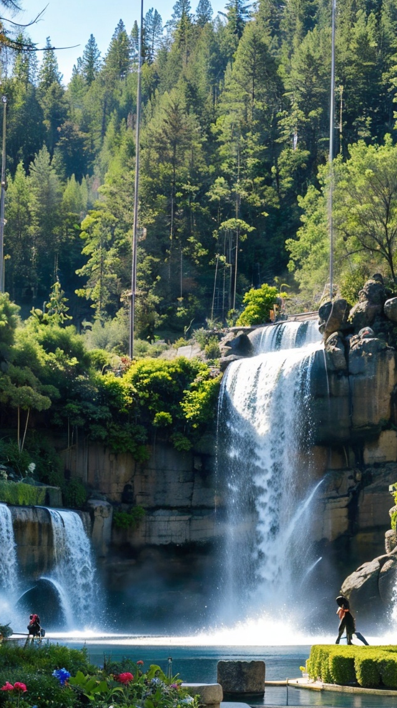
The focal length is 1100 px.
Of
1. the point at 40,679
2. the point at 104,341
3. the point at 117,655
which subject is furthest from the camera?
the point at 104,341

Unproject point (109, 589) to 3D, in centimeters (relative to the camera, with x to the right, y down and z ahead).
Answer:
(-309, 810, 3746)

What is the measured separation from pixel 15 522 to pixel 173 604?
8.36 m

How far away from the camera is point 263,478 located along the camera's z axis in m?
37.0

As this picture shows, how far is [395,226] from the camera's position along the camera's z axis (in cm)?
4465

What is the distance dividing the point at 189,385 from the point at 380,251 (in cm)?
1006

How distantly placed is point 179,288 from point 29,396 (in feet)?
79.3

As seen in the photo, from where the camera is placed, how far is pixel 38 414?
41.7 metres

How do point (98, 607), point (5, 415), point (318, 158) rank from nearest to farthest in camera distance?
1. point (98, 607)
2. point (5, 415)
3. point (318, 158)

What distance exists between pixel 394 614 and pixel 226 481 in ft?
38.9

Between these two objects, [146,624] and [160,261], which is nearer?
[146,624]

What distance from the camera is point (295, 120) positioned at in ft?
220

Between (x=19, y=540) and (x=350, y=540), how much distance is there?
10594 mm

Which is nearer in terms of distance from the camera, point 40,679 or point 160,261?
point 40,679

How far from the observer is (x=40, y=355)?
4143 centimetres

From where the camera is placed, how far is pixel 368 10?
75.5 m

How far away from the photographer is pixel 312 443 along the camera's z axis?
3614 centimetres

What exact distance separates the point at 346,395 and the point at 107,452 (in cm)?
986

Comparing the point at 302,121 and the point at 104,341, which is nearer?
the point at 104,341

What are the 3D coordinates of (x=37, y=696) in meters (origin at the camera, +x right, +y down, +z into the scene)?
(-1.19, 2.53, 7.96)

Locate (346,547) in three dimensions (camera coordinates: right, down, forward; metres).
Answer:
(4.76, 6.19, 34.79)

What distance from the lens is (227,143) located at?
66957 mm

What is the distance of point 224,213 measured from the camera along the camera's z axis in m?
64.9
